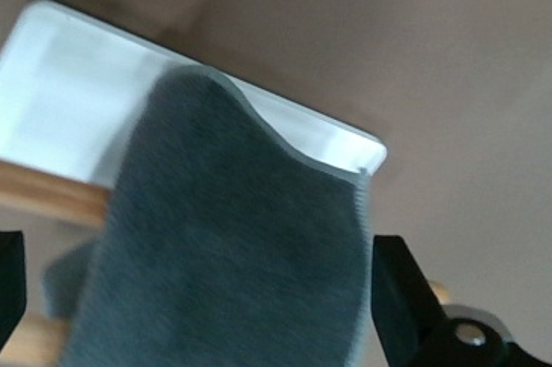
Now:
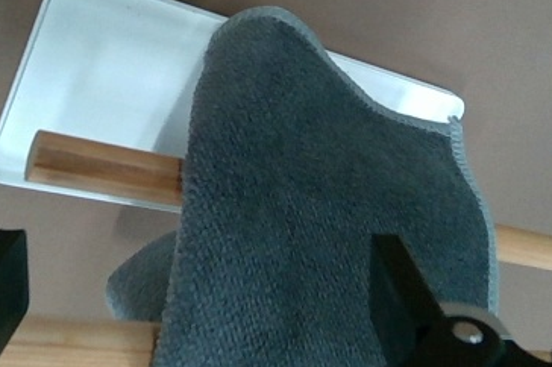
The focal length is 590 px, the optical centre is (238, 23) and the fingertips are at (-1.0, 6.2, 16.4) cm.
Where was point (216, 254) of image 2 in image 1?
[124, 276]
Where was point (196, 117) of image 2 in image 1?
[126, 157]
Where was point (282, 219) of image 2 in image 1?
[185, 250]
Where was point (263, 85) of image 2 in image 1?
[186, 137]
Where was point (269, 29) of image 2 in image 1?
[201, 87]
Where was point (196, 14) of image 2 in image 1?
[150, 50]
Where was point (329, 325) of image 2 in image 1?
[214, 342]
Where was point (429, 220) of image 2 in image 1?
[316, 260]
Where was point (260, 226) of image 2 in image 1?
[165, 256]
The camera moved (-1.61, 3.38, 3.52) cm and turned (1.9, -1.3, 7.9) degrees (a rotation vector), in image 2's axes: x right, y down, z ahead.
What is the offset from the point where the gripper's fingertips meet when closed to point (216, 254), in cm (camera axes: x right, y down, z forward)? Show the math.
Match in image 1: (124, 276)
Lens distortion: small
Corrected for the turn = (124, 276) rotated by (-1.9, 1.3, -7.9) degrees = (174, 311)
Disparity in y = 311 - 254 = 57 px
Pixels from centre = 311 - 23 = 288 px
Depth = (focal length · move down - pixels from centre · move ahead) / disparity = (590 · 3.38 - 288 · 3.52) / 57 = (1994.2 - 1013.76) / 57 = 980.44 / 57 = 17.2 cm
Right of the camera = (x - centre x) · depth / focal length = (216 - 238) · 17.2 / 590 = -0.6 cm
Down from the camera = (y - centre y) · depth / focal length = (254 - 23) · 17.2 / 590 = 6.7 cm
Offset = (right, down, depth) - fingertips = (-0.6, 6.7, 17.2) - (-1.0, 6.2, 16.4) = (0.4, 0.5, 0.8) cm
Would closing now pinch that exact spot? maybe
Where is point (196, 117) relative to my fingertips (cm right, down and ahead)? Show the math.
Match in image 1: (126, 157)
Lens distortion: small
Corrected for the turn = (126, 157) rotated by (-1.9, 1.3, -7.9) degrees = (160, 190)
Disparity in y = 190 - 117 = 73 px
Pixels from centre = 190 - 23 = 167 px
Depth = (focal length · move down - pixels from centre · move ahead) / disparity = (590 · 3.38 - 167 · 3.52) / 73 = (1994.2 - 587.84) / 73 = 1406.36 / 73 = 19.3 cm
Right of the camera = (x - centre x) · depth / focal length = (196 - 238) · 19.3 / 590 = -1.4 cm
Down from the camera = (y - centre y) · depth / focal length = (117 - 23) · 19.3 / 590 = 3.1 cm
Offset = (right, down, depth) - fingertips = (-1.4, 3.1, 19.3) - (-1.0, 6.2, 16.4) = (-0.4, -3.1, 2.9) cm
Would closing now pinch that exact spot? no
